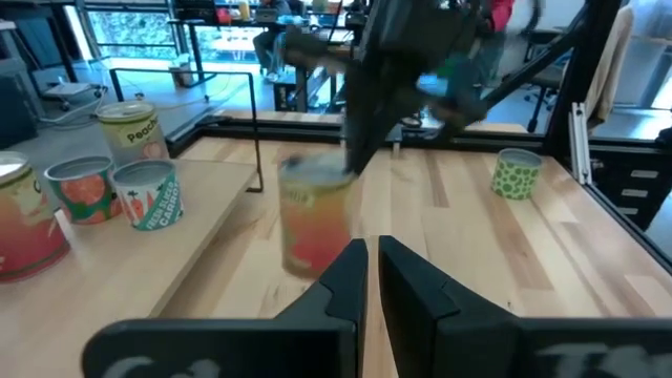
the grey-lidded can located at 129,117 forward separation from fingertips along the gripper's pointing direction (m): 0.322
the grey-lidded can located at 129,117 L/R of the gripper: left
